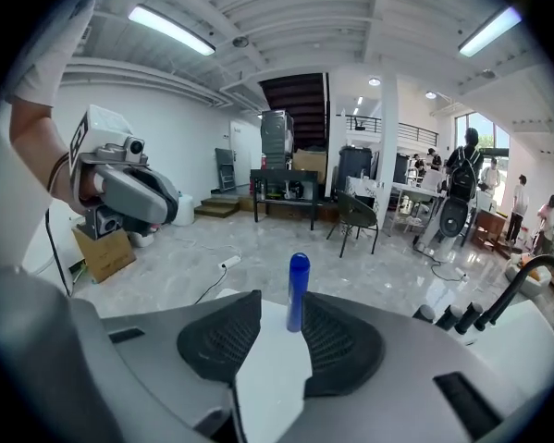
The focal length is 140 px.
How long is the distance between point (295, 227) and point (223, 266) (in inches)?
49.43

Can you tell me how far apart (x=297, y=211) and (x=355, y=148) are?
153.3 cm

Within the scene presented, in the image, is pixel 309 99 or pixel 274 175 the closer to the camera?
pixel 274 175

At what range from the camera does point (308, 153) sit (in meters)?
2.56

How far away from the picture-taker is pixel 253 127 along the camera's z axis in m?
4.37

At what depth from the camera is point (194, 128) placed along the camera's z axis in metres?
2.44

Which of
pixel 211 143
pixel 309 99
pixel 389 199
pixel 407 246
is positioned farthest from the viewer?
pixel 211 143

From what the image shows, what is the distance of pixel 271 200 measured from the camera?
2248 mm

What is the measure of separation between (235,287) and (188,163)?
272.0cm

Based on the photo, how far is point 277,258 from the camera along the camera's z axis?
142.6 centimetres

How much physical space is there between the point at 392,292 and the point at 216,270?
1.59 metres

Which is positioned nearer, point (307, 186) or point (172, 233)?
point (172, 233)

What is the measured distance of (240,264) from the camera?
1.32 m

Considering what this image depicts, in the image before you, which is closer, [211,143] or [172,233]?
[172,233]

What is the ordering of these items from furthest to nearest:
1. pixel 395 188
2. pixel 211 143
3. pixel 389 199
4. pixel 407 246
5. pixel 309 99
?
pixel 211 143 → pixel 309 99 → pixel 389 199 → pixel 395 188 → pixel 407 246

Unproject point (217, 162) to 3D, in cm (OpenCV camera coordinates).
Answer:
(-142.0, -142.0, 308.7)

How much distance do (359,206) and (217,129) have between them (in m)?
3.62

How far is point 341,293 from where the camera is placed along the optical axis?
97.1cm

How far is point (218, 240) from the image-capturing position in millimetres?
1749

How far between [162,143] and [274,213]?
8.109 feet

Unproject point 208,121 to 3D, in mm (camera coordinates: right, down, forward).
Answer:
(-1607, -2338, 2705)

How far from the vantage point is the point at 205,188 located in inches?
121.16

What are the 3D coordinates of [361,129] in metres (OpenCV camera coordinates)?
(4.329, -4.783, 5.854)
